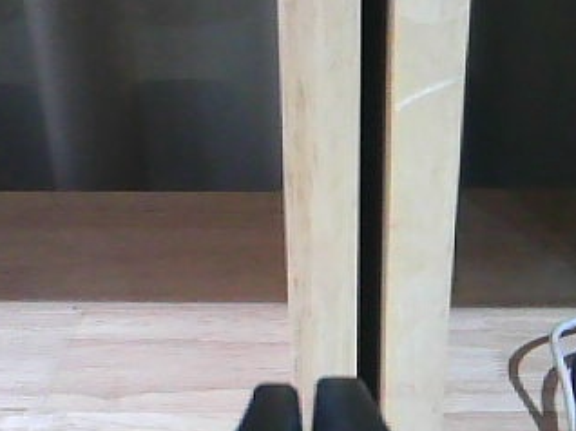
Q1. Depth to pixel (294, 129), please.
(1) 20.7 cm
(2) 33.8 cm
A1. (1) 20.7 cm

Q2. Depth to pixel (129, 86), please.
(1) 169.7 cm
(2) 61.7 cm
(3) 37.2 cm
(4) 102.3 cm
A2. (2) 61.7 cm

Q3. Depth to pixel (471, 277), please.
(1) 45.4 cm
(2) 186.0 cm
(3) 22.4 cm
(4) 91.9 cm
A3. (1) 45.4 cm

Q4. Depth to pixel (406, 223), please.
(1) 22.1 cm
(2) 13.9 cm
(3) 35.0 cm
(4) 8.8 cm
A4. (1) 22.1 cm

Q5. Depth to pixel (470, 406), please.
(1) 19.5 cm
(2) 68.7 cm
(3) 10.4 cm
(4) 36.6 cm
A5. (4) 36.6 cm

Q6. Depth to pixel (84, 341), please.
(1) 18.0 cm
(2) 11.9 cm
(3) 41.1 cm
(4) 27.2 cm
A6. (3) 41.1 cm

